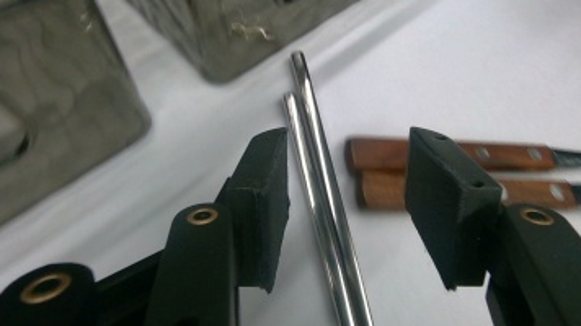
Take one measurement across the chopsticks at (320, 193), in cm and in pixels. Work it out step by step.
True size ≈ 1.4 cm
Edges: (306, 197), (337, 189)
Apparent size = √((337 - 306)² + (197 - 189)²) = 32 px
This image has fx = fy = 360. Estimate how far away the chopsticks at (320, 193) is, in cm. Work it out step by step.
Distance from the camera = focal length × true size / apparent size = 360 × 1.4 / 32 = 15.7 cm
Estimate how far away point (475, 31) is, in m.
0.215
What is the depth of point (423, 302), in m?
0.136
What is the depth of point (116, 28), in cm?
17.7
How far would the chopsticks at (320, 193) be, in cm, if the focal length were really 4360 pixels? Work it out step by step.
Distance from the camera = focal length × true size / apparent size = 4360 × 1.4 / 32 = 190.8 cm
